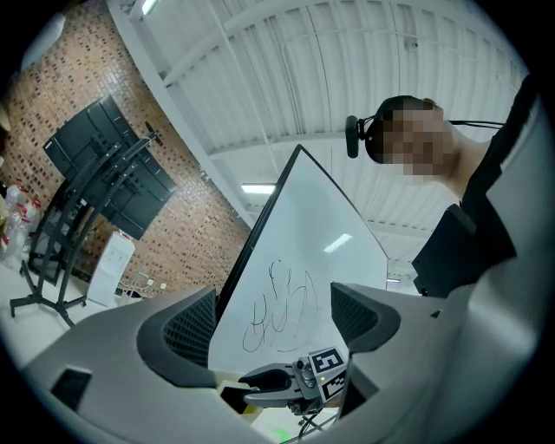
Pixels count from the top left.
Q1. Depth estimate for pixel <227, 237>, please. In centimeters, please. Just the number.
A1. 285.0

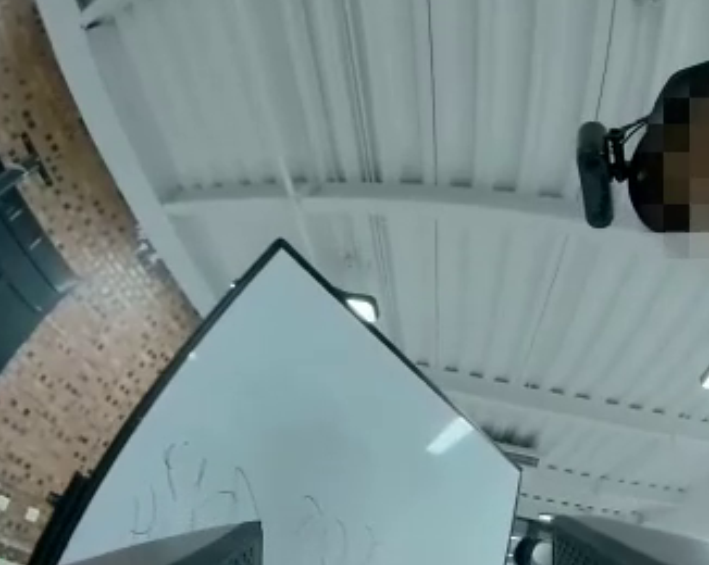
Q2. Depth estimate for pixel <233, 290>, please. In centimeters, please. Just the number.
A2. 62.9

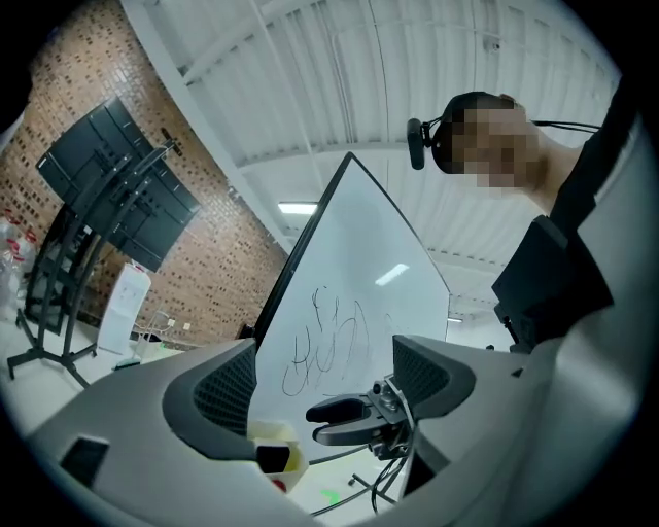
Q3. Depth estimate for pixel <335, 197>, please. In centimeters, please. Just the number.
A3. 38.1

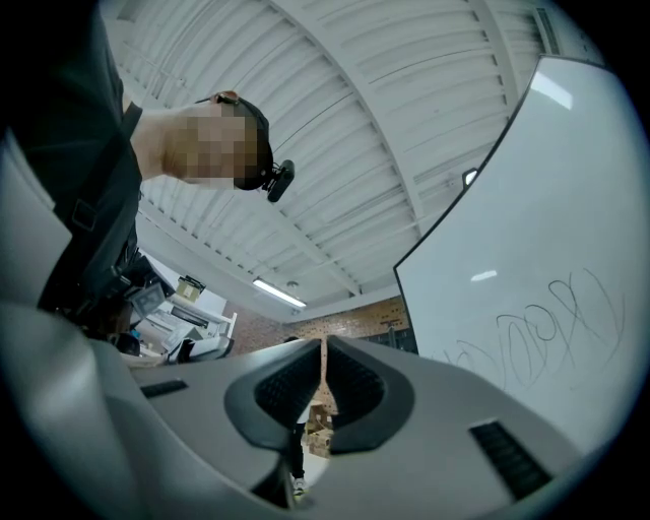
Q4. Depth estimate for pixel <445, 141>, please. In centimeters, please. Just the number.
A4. 110.6

